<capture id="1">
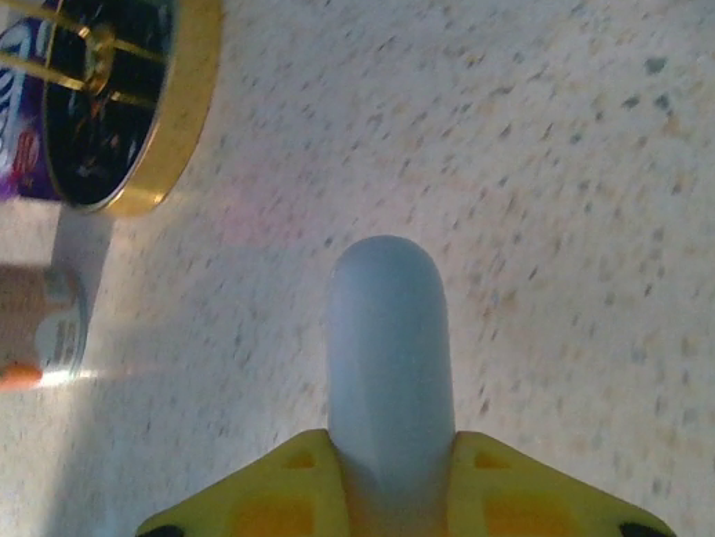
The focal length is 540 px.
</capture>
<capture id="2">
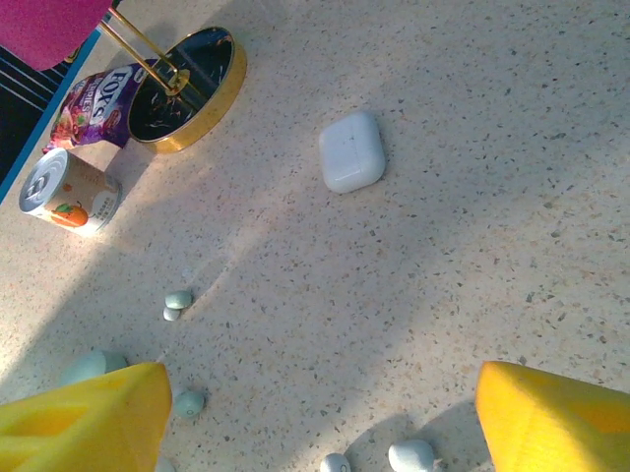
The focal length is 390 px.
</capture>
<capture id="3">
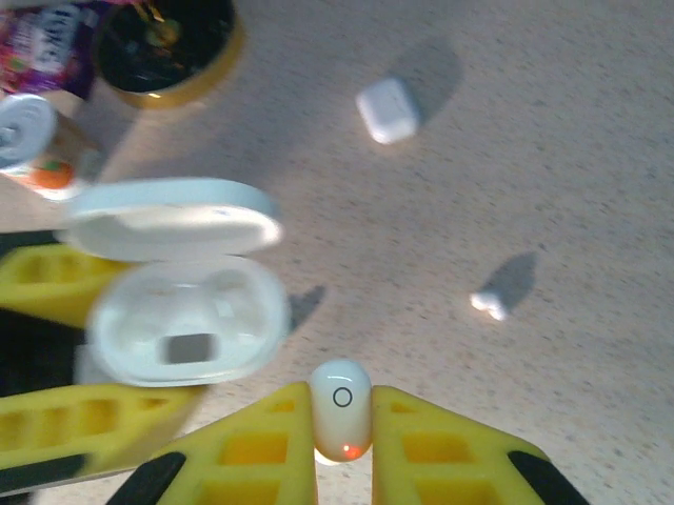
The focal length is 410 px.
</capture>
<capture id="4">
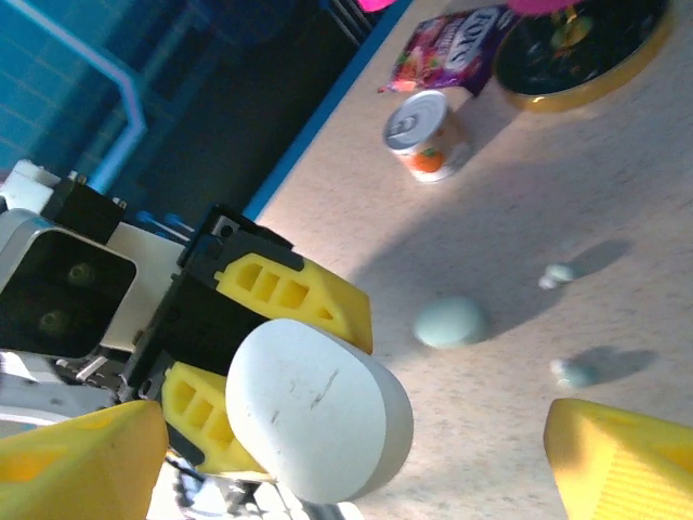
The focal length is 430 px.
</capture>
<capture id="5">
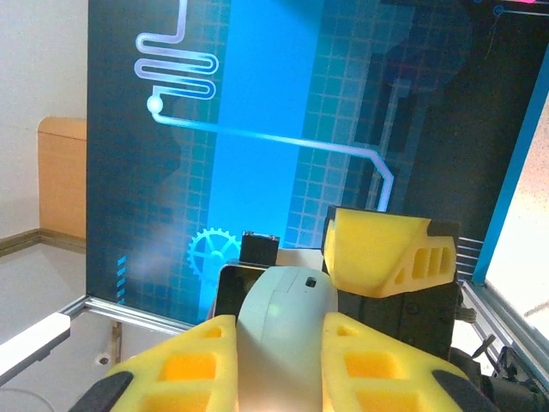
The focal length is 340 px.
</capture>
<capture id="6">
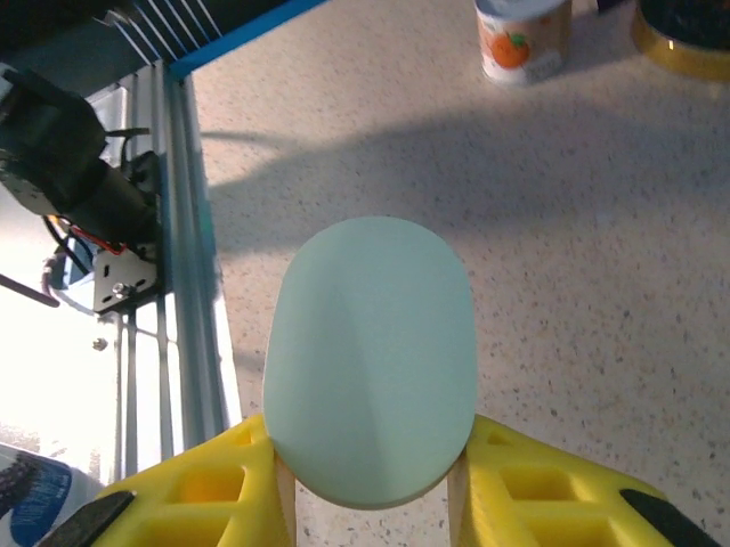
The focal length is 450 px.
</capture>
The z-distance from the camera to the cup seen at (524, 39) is 348 mm.
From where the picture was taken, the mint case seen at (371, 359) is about 82 mm away.
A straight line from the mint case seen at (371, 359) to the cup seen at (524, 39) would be 356 mm long.
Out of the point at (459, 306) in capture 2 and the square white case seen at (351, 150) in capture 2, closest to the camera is the point at (459, 306) in capture 2.
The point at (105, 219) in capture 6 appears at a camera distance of 399 mm.
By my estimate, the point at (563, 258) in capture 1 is 130 mm from the camera.
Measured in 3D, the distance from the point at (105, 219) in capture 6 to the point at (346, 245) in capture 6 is 385 mm.
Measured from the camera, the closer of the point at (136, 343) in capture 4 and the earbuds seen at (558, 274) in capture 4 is the point at (136, 343) in capture 4.
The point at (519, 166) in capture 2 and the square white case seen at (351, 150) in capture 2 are 103 mm apart.
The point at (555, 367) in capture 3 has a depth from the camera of 282 mm.
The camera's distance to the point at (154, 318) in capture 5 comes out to 894 mm.
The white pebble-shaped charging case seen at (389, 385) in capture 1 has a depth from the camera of 85 mm.
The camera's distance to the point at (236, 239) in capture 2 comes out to 310 mm.
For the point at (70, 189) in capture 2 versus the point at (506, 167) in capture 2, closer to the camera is the point at (506, 167) in capture 2.
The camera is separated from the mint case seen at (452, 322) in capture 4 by 345 mm.
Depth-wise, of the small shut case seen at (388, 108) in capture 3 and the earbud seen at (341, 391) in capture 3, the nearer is the earbud.
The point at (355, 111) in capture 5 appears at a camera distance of 689 mm.
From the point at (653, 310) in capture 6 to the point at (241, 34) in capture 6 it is 614 mm.
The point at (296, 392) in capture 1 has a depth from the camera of 195 mm.
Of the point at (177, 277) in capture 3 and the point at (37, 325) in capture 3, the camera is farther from the point at (37, 325) in capture 3.
